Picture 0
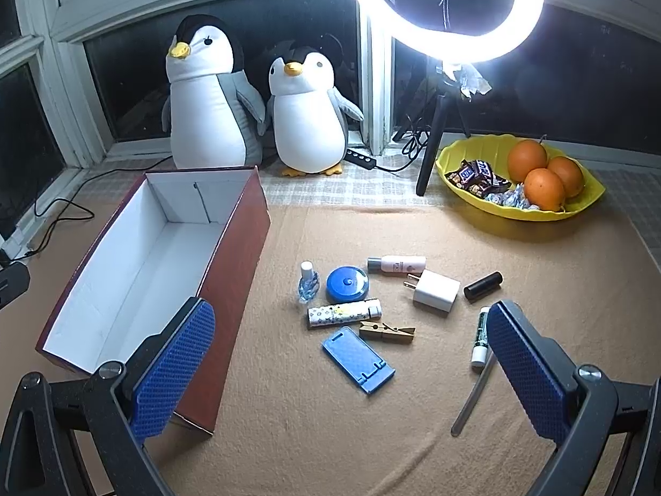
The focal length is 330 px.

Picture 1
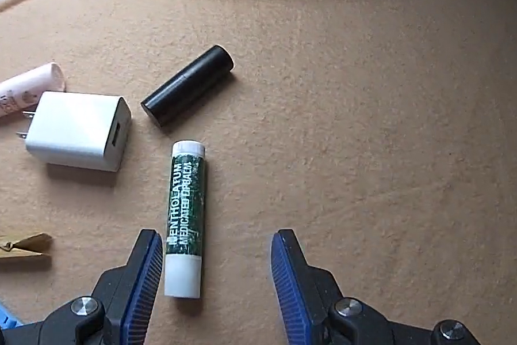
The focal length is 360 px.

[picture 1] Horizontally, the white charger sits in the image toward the left.
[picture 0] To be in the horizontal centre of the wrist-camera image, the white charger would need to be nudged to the left.
